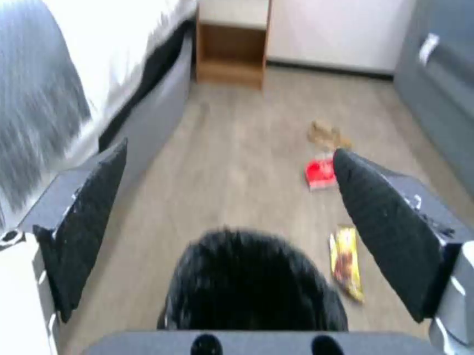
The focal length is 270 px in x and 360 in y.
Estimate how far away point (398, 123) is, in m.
1.378
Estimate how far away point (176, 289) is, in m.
0.401
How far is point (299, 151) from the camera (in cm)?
116.5
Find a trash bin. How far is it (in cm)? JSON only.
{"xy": [250, 283], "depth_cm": 50.8}
